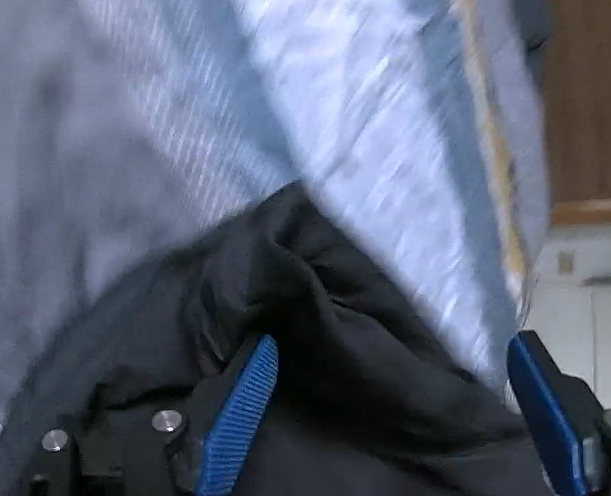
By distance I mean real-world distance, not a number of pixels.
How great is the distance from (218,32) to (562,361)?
80.00 inches

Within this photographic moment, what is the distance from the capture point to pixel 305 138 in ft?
1.00

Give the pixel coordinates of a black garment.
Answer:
(345,380)

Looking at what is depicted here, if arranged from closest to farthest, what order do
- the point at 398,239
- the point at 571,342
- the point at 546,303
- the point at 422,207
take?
1. the point at 398,239
2. the point at 422,207
3. the point at 571,342
4. the point at 546,303

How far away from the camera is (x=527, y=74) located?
3.498 feet

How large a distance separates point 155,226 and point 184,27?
0.11 metres

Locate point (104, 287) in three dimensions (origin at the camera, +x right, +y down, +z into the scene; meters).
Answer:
(-0.093, 0.018, 0.176)

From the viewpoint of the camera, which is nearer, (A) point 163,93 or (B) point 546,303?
(A) point 163,93

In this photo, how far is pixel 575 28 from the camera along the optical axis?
42.62 inches

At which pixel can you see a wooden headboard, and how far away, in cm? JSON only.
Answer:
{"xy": [569, 7], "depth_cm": 104.1}

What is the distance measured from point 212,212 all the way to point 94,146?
0.08 m

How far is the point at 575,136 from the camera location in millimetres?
1356

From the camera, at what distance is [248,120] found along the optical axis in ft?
0.84

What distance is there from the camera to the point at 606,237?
1.65 metres

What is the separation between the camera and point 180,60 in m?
0.21

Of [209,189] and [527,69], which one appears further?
[527,69]

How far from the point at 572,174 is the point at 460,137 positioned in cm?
114.8

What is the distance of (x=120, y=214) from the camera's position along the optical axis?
0.18m

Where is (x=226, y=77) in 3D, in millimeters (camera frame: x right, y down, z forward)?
(-51, -101, 235)
